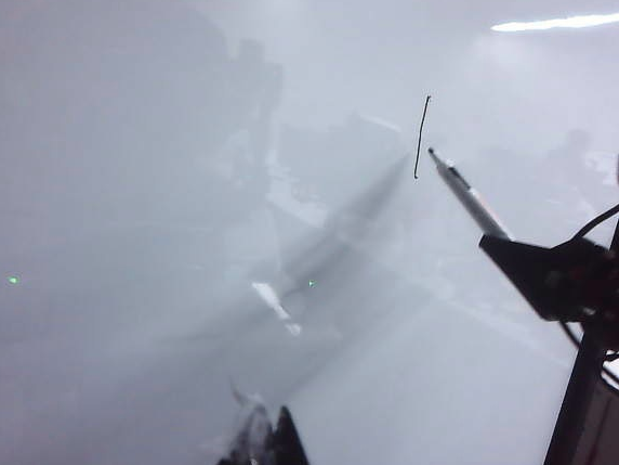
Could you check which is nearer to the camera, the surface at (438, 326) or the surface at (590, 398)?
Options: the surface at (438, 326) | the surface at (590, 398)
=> the surface at (438, 326)
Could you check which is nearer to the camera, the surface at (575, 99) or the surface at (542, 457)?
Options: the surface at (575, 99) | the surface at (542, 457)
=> the surface at (575, 99)
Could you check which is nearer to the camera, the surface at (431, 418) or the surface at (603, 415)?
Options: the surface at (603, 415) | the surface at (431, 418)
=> the surface at (431, 418)
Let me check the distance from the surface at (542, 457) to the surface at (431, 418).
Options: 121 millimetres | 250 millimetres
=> 250 millimetres
